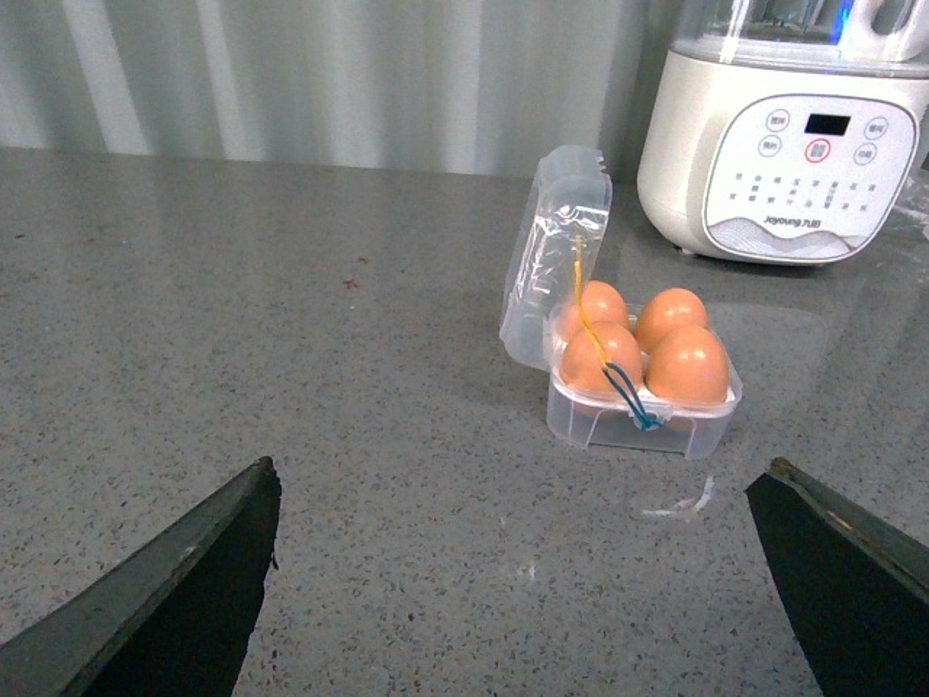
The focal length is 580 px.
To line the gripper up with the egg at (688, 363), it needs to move 11 cm right.
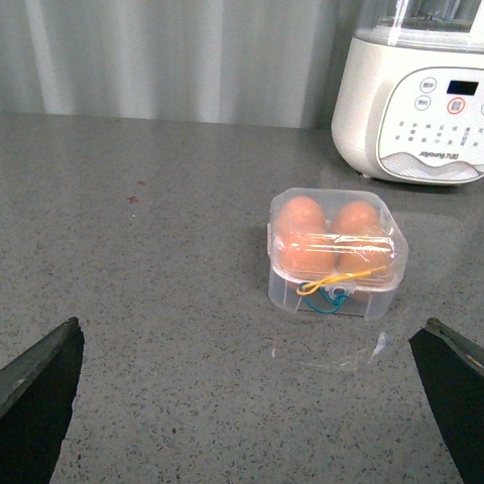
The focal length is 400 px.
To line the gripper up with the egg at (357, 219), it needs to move 11 cm right.
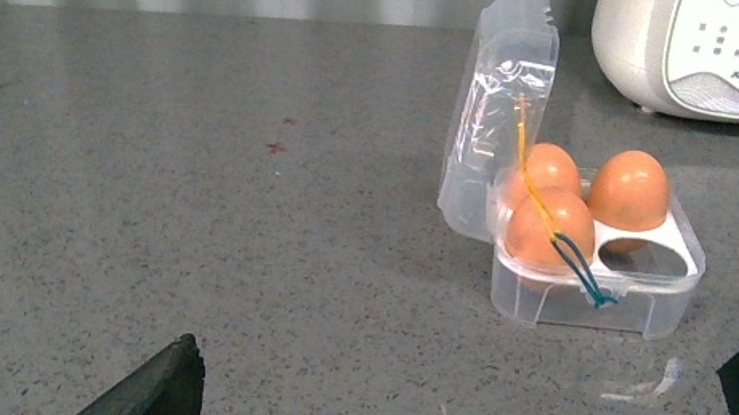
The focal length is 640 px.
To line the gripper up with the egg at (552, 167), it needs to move 7 cm right.
